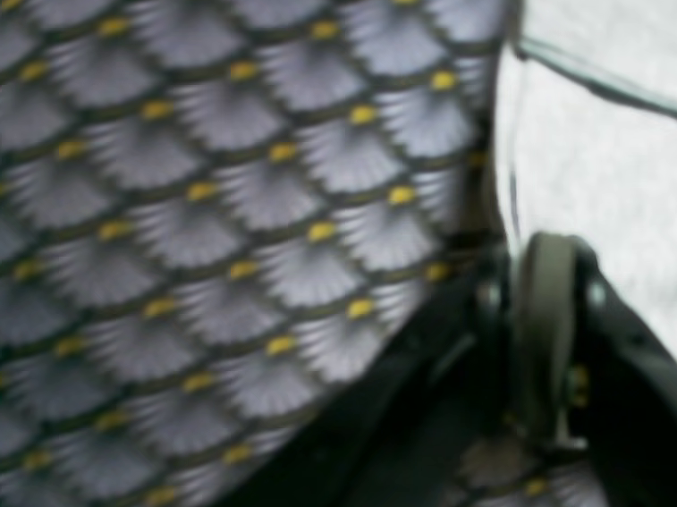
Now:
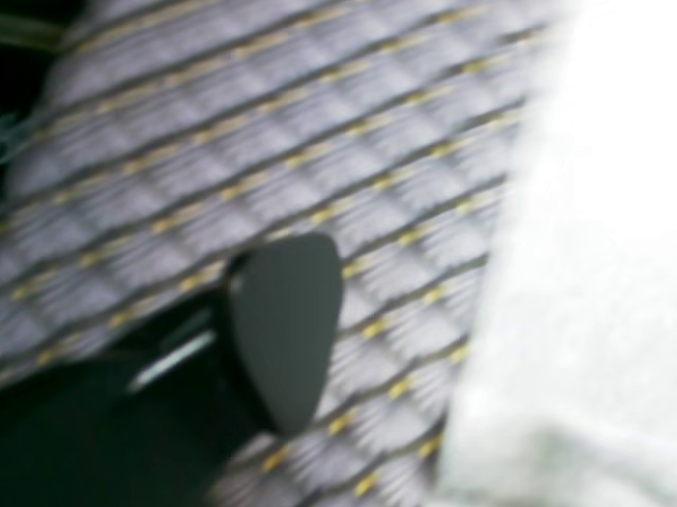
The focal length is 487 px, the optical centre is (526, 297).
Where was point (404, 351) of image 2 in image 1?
[315, 193]
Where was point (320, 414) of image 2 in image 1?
[205, 265]
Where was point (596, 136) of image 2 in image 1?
out of view
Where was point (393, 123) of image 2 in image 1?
out of view
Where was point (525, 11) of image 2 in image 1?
out of view
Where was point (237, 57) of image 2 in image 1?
out of view
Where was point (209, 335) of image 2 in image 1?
on the gripper
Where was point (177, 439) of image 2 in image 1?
on the gripper
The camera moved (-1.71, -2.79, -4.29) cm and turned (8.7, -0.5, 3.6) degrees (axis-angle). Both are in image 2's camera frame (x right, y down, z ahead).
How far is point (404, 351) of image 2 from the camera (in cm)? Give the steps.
In image 1: (315, 193)
Lens distortion: small
With the camera's turn undone = (315, 193) rotated by (-8.7, 0.5, -3.6) degrees = (320, 282)
Parallax in x = 320 - 404 = -84 px
Pixels from centre = 320 - 526 = -206 px
Depth = (focal length * move right - pixels from centre * move ahead) / parallax = (487 * (-1.71) - (-206) * (-4.29)) / (-84) = (-832.77 - 883.74) / (-84) = -1716.51 / (-84) = 20.4 cm
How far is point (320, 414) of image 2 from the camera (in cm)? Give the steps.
In image 1: (205, 265)
Lens distortion: small
With the camera's turn undone = (205, 265) rotated by (-8.7, 0.5, -3.6) degrees = (211, 359)
Parallax in x = 211 - 320 = -109 px
Pixels from centre = 211 - 526 = -315 px
Depth = (focal length * move right - pixels from centre * move ahead) / parallax = (487 * (-1.71) - (-315) * (-4.29)) / (-109) = (-832.77 - 1351.35) / (-109) = -2184.12 / (-109) = 20.0 cm
